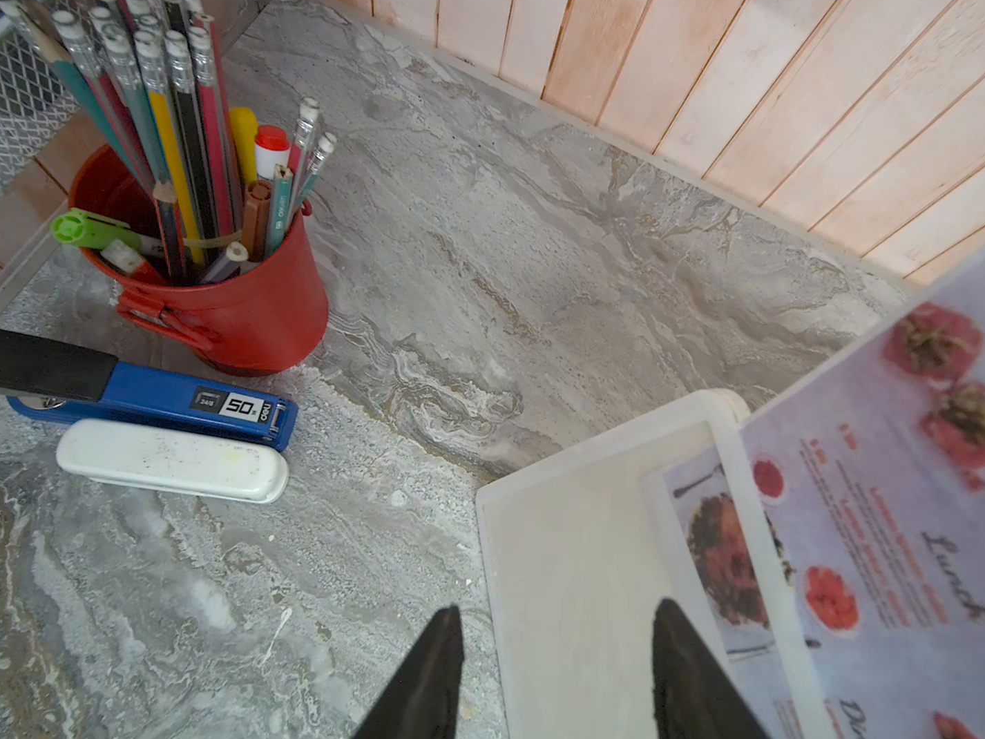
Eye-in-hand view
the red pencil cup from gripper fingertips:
10 inches
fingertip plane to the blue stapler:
6 inches
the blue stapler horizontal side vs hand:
left
